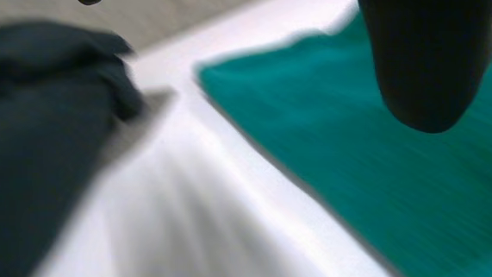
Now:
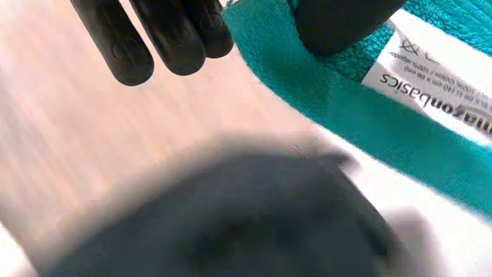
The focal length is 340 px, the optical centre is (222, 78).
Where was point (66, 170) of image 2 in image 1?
out of view
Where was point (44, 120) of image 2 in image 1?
out of view
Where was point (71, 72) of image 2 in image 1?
out of view
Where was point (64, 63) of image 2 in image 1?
out of view
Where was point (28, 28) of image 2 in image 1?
out of view
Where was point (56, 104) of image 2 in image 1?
out of view
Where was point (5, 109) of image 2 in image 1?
out of view
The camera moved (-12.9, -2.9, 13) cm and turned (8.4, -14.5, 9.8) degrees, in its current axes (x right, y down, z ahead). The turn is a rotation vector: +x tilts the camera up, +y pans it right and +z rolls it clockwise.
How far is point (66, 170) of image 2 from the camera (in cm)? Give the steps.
Match in image 1: out of view, so can't triangulate
Estimated depth ≈ 54.8 cm
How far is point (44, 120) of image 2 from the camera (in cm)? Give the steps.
Match in image 1: out of view, so can't triangulate
Estimated depth ≈ 53.6 cm
